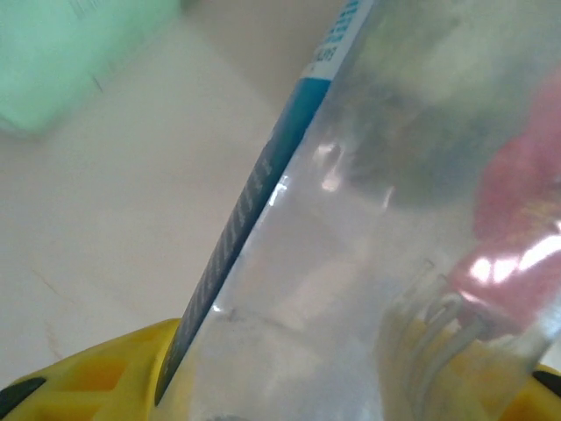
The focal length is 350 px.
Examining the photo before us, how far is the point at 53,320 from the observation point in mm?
295

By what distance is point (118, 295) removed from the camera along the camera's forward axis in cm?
30.7

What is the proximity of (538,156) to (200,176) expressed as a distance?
36.8 centimetres

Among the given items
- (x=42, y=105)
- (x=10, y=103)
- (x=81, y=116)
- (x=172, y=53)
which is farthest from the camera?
(x=172, y=53)

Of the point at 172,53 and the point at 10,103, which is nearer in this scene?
the point at 10,103

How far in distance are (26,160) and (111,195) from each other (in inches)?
3.34

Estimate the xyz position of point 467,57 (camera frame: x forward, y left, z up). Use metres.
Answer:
(0.380, -0.208, 0.170)

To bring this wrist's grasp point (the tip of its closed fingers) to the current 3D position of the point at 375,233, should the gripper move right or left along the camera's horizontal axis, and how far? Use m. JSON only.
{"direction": "right", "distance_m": 0.095}

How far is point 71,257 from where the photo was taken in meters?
0.308

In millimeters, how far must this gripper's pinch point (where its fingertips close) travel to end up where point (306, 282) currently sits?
242

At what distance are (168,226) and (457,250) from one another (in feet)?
0.978

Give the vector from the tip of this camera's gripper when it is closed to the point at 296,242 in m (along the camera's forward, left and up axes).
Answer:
(0.245, -0.014, 0.003)

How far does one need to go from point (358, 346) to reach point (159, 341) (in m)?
0.286

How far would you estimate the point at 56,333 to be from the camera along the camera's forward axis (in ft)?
0.961

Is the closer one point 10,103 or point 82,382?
point 82,382

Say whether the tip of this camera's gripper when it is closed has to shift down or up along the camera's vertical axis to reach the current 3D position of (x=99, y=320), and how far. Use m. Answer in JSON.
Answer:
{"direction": "down", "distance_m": 0.062}

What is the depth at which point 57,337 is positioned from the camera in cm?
29.3

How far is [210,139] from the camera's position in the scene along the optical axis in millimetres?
351

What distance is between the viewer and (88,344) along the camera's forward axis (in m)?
0.295

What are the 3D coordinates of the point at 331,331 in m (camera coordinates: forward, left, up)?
(0.327, -0.048, -0.115)

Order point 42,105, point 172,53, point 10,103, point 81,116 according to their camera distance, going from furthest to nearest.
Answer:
point 172,53 > point 81,116 > point 42,105 > point 10,103

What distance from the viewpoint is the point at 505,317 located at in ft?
1.186

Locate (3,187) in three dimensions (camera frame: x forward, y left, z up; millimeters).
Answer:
(313, 254, 21)

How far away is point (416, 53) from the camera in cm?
37.1

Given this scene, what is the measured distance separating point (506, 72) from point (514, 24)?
0.055 meters

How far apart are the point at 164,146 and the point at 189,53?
11.0 cm
